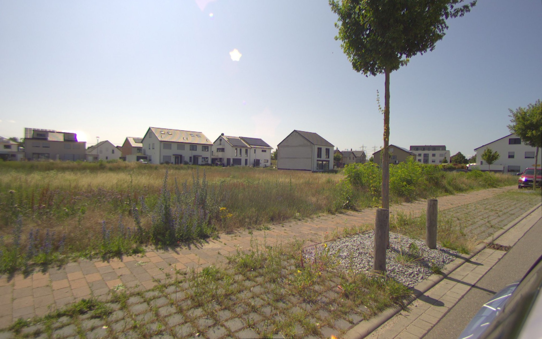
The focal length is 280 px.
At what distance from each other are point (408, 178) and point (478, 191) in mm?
6489

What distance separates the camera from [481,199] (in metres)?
12.4

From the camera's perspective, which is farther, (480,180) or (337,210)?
(480,180)

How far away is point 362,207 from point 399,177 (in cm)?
446

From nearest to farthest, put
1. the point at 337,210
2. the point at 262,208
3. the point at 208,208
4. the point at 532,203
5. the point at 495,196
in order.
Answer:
the point at 208,208 < the point at 262,208 < the point at 337,210 < the point at 532,203 < the point at 495,196

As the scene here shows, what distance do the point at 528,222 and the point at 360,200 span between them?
4451 mm

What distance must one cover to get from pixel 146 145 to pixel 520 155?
8562 cm

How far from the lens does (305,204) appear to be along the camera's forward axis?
786 centimetres

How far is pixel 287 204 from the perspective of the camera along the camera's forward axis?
741cm

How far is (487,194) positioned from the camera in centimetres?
1475

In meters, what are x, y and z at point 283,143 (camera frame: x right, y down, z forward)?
(4.08, -5.70, 71.71)

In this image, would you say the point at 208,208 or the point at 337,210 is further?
the point at 337,210

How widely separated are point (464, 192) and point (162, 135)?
6490 centimetres

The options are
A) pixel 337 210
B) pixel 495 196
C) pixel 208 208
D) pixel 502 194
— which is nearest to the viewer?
pixel 208 208

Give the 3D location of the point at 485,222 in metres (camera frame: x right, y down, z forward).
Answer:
(5.83, 1.44, 7.49)

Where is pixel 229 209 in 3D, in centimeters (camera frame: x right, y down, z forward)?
(-91, 99, 668)

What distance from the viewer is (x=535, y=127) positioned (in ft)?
58.8

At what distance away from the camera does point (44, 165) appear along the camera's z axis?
137ft

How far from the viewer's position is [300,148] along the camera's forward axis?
67180mm

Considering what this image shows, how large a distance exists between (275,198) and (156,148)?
65313 millimetres

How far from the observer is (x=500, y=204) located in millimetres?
11065

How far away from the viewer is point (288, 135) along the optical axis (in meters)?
70.2

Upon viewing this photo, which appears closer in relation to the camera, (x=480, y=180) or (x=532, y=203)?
(x=532, y=203)
